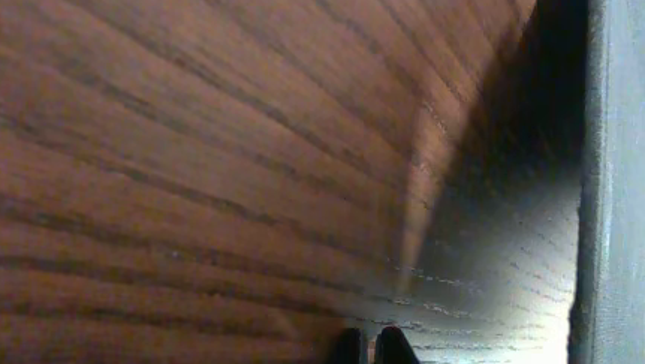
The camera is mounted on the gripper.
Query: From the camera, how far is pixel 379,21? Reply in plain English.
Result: Around 6.2 centimeters.
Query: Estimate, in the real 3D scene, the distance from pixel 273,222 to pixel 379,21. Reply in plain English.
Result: Just about 3.0 centimeters.
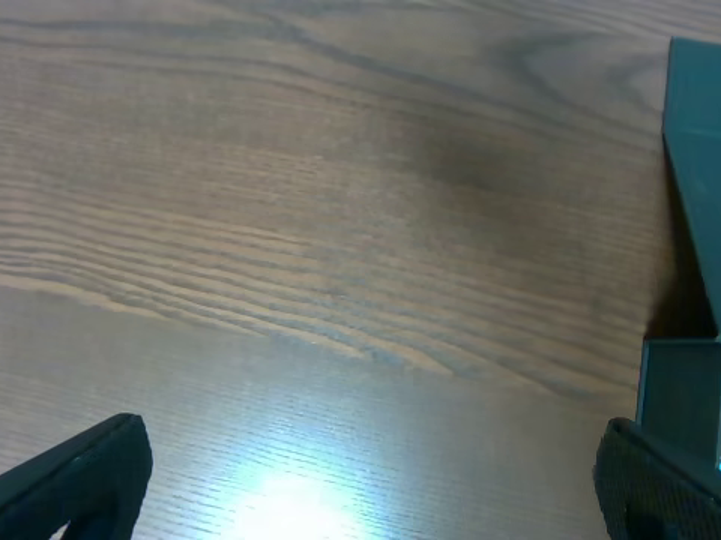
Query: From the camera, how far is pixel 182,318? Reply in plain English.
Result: Around 36.7 centimeters.
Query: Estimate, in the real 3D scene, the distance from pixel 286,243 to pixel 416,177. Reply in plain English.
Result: Just about 11.2 centimeters.
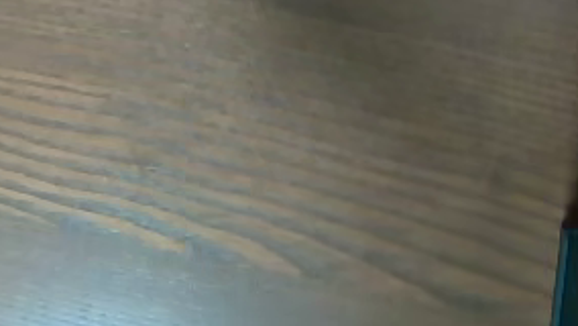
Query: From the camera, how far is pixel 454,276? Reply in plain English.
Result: Around 37.1 centimeters.
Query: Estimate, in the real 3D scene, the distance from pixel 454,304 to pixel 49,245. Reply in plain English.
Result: Just about 21.9 centimeters.
